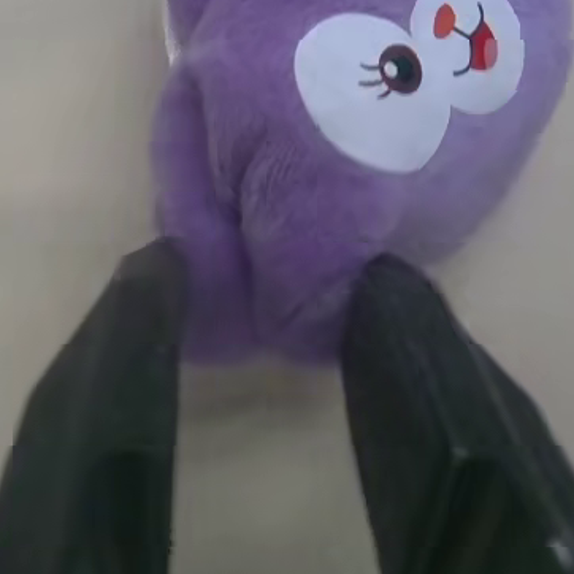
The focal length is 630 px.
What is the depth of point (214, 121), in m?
0.095
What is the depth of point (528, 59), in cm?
10.5
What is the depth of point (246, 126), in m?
0.092
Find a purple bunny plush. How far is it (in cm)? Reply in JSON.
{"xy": [365, 86], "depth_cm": 9.3}
